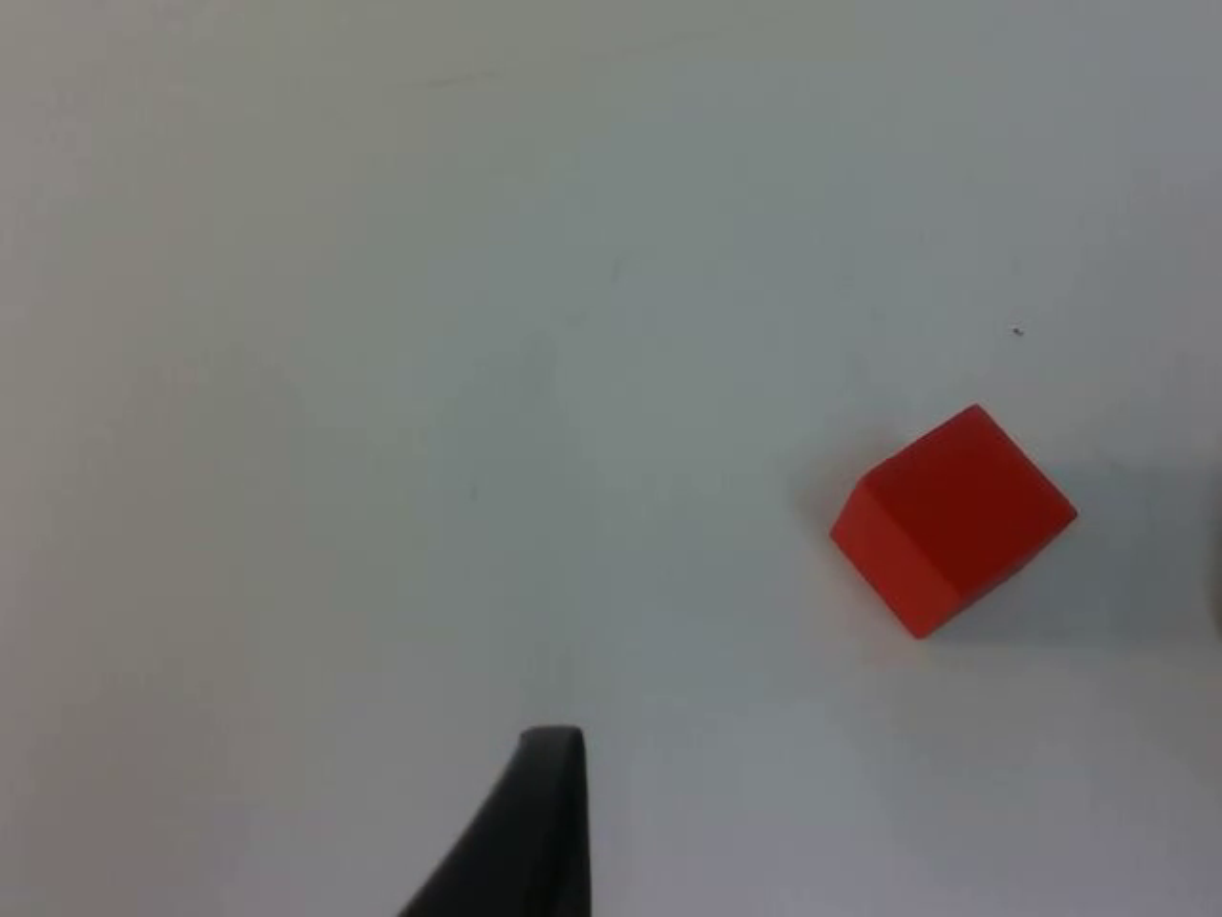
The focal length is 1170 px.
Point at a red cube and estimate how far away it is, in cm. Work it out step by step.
Position in the image: (957, 511)
Opposite edges: (870, 582), (1022, 454)
Span in pixels = √((1022 − 870)² + (582 − 454)²) = 199 px
Actual span ≈ 6.4 cm
Depth = focal length × actual span / span in pixels = 1170 × 6.4 / 199 = 37.6 cm
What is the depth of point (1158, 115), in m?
0.50
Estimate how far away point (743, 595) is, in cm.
40.1
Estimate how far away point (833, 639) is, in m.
0.40
